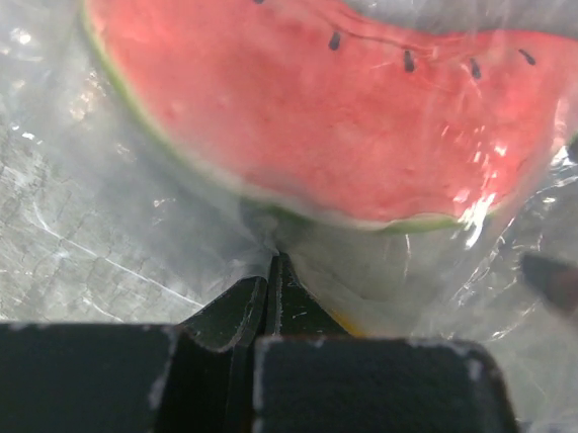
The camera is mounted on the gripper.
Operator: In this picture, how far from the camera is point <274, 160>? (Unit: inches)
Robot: 5.1
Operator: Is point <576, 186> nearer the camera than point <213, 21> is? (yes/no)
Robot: No
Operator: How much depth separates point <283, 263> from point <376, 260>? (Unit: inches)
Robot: 1.0
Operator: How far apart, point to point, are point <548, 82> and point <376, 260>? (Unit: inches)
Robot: 3.4
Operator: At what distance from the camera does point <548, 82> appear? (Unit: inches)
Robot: 5.2
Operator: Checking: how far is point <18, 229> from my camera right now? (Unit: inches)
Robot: 5.3
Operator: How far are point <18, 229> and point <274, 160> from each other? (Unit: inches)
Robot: 3.6
